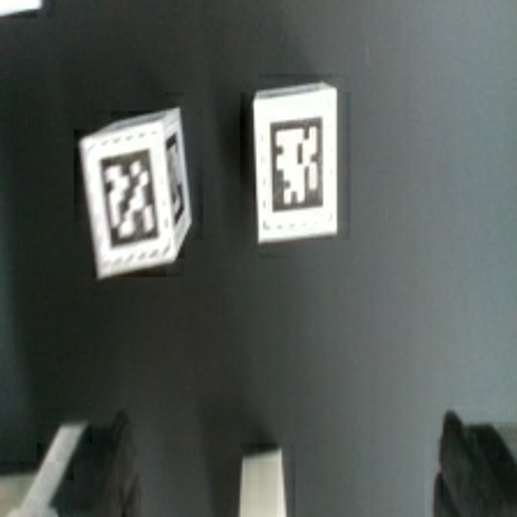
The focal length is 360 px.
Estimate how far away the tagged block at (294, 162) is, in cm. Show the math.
Physical size ≈ 3.0 cm
Opposite edges: (257, 162), (335, 162)
Apparent size = 335 − 257 = 78 px
Distance from the camera = focal length × physical size / apparent size = 360 × 3.0 / 78 = 13.8 cm
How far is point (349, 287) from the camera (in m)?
0.18
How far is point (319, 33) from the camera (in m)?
0.16
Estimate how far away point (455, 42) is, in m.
0.16
